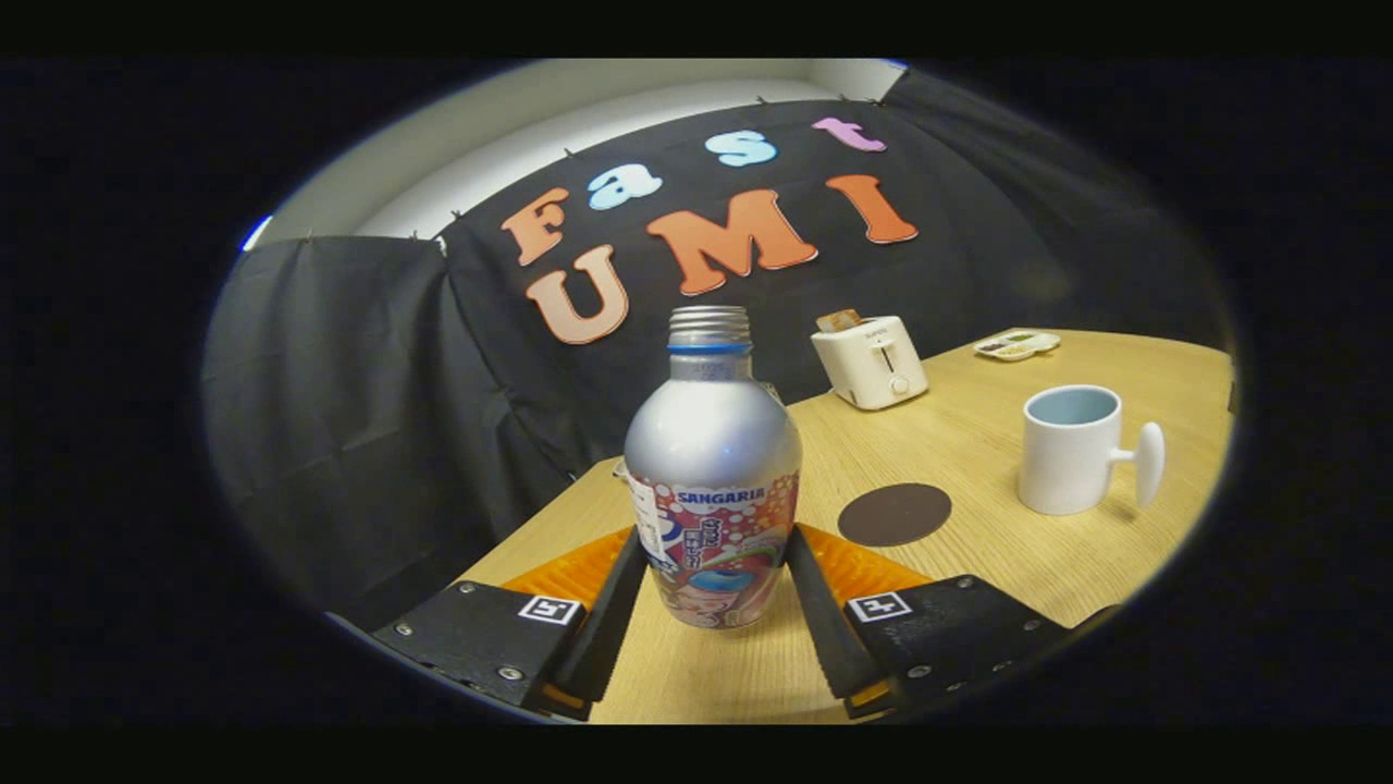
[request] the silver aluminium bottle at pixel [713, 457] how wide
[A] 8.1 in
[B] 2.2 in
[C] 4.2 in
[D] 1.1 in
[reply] [B]
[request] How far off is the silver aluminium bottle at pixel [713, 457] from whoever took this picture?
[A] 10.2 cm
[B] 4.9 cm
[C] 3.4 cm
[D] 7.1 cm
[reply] [A]
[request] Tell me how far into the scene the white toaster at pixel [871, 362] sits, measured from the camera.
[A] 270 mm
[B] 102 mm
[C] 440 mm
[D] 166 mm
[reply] [C]
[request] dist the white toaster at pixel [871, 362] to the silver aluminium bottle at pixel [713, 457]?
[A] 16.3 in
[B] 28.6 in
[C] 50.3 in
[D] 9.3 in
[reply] [A]
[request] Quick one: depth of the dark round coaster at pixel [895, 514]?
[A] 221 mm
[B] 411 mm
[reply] [A]
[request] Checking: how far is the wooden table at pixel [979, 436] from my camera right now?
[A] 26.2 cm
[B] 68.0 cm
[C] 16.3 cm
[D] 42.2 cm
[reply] [A]
